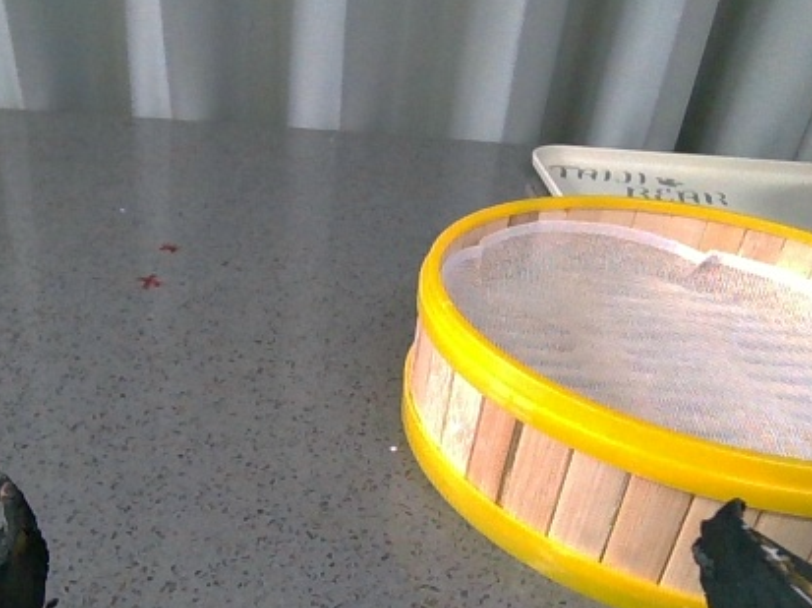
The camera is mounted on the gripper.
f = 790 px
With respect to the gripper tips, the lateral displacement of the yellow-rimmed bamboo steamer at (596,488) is 83 millimetres to the right.
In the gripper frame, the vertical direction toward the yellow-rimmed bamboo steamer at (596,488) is down.
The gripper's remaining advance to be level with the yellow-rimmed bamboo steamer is 111 millimetres.
